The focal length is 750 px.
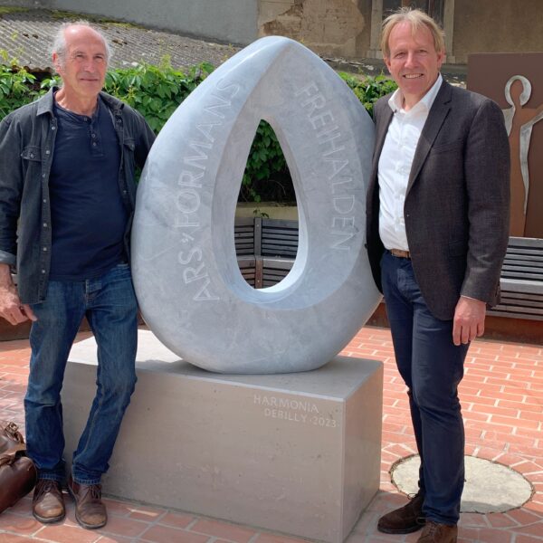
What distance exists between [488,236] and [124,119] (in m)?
1.59

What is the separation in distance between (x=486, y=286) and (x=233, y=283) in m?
1.13

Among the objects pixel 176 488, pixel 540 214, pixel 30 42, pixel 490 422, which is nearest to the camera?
pixel 176 488

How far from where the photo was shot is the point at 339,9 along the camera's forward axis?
16234 mm

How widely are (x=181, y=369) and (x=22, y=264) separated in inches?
32.5

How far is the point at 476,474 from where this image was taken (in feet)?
12.2

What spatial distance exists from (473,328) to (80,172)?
1641 mm

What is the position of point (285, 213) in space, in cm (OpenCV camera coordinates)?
(16, -67, 861)

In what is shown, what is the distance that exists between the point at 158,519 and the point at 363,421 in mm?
968

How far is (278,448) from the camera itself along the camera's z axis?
308 centimetres

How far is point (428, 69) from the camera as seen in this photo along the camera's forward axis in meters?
2.79

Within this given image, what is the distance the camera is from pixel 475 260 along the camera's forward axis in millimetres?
2686

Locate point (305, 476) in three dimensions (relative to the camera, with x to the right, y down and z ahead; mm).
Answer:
(138, 832, 3051)

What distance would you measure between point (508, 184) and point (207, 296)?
1.29m

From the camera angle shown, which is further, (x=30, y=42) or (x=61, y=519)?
(x=30, y=42)

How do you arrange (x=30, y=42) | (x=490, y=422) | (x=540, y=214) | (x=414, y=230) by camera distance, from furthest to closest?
(x=30, y=42) → (x=540, y=214) → (x=490, y=422) → (x=414, y=230)

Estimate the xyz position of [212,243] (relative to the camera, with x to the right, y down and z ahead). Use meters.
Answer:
(-0.25, -0.12, 3.17)

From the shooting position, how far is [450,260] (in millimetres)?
2746

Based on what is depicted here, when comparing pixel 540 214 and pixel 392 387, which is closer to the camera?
pixel 392 387

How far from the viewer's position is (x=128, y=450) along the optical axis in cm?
336

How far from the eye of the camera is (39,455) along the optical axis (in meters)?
3.28

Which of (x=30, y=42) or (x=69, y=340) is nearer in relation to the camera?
(x=69, y=340)

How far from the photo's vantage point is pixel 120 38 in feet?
43.2
